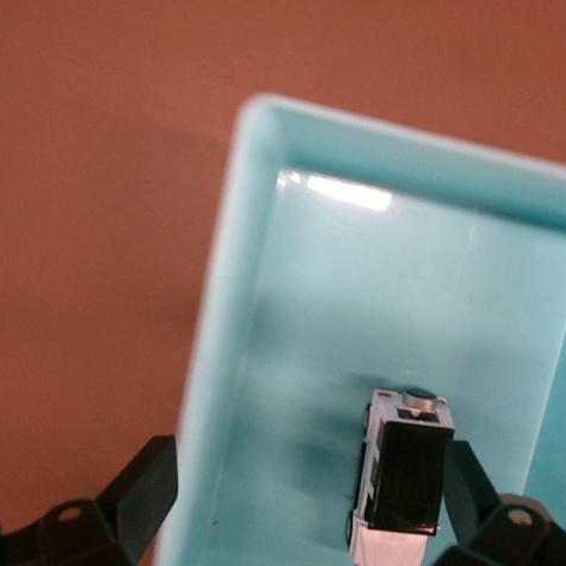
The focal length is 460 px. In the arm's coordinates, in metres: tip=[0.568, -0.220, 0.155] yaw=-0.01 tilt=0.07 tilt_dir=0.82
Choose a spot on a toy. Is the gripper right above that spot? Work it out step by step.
Toy: at (408, 427)
Spot straight below the gripper: (316, 357)
Gap right in the picture ≈ 0.054 m
Gap up in the picture ≈ -0.030 m
Picture right, in the arm's axes = (cos(yaw), sin(yaw)) = (cos(-0.01), sin(-0.01)) = (1.000, -0.010)
Picture up, in the arm's axes = (-sin(yaw), cos(yaw)) = (0.010, 1.000)
Move = gap right × picture right + gap up × picture up = 0.054 × (1.000, -0.010) + (-0.030) × (0.010, 1.000) = (0.054, -0.031) m
New position = tip + move = (0.568, -0.220) + (0.054, -0.031) = (0.622, -0.251) m
Distance to move = √(0.054² + (-0.031)²) = 0.062 m
Lined up (within 0.02 m)? 0.062 ≥ 0.02, so no
